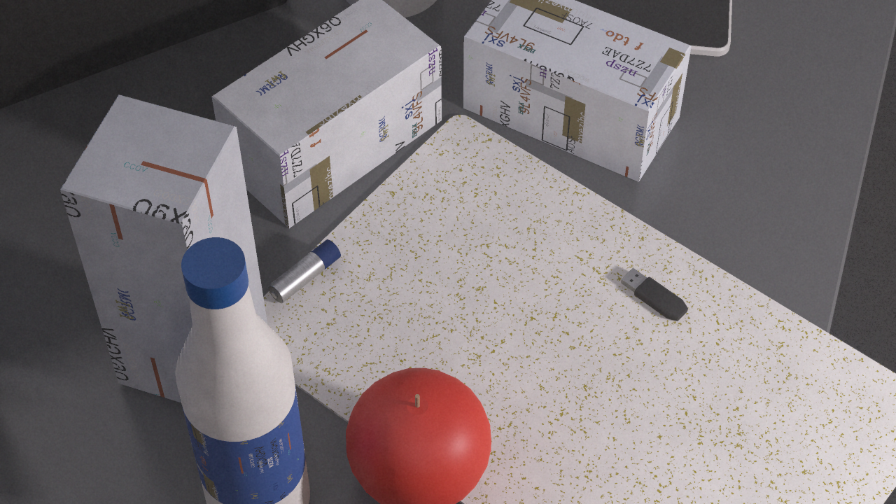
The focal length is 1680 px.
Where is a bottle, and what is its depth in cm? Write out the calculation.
Position in the image: (237, 387)
Edges: (177, 382), (292, 366)
Apparent size = sqrt((292 - 177)**2 + (382 - 366)**2) = 116 px
True size ~ 5.9 cm
Distance = focal length * true size / apparent size = 1680 * 5.9 / 116 = 85.4 cm
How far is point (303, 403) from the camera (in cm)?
101.4
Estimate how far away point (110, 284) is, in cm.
92.6
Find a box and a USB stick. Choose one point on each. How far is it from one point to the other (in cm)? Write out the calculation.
Box: at (332, 107), depth ~ 105.4 cm
USB stick: at (655, 295), depth ~ 104.9 cm
Offset in the image plane ~ 23.3 cm
Depth offset = 105.4 - 104.9 = 0.5 cm
Straight-line distance = sqrt(offset in the image plane**2 + depth offset**2) = sqrt(23.3**2 + 0.5**2) = 23.3 cm
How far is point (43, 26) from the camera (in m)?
1.07
